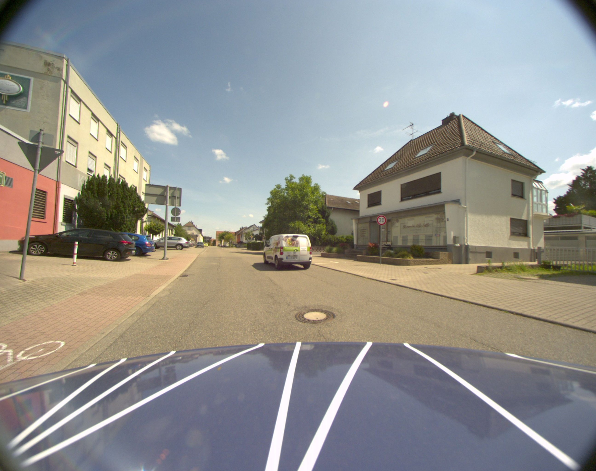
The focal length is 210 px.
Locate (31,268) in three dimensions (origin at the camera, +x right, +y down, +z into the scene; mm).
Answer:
(-9408, 1083, 7358)

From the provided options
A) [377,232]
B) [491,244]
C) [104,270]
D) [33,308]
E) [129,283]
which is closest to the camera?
[33,308]

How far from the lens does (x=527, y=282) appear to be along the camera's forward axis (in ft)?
23.5

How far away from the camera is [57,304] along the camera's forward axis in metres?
4.67

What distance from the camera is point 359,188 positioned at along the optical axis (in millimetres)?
22168

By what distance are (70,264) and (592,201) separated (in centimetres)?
8768

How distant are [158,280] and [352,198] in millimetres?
32546

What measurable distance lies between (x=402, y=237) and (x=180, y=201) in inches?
654

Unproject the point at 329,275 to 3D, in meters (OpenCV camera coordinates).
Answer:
(1.39, 1.74, 9.57)

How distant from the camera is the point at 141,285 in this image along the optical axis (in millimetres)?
7017

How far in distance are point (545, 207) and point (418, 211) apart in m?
12.2

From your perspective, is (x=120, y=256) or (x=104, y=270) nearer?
(x=104, y=270)

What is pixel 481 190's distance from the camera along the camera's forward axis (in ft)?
46.6

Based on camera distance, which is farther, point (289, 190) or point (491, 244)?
point (289, 190)

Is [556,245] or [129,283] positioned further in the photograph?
[556,245]

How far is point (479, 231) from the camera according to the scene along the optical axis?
14.1m

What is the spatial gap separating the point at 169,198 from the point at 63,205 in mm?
6022

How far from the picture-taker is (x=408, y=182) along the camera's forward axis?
17.2 meters

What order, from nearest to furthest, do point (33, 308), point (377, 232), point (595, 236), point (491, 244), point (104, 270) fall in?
1. point (33, 308)
2. point (104, 270)
3. point (491, 244)
4. point (377, 232)
5. point (595, 236)

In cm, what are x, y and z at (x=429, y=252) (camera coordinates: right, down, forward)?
(918, 101, 1470)

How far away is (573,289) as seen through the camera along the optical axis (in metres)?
6.28

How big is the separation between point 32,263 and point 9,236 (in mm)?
2924

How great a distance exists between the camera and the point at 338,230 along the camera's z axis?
96.4 ft
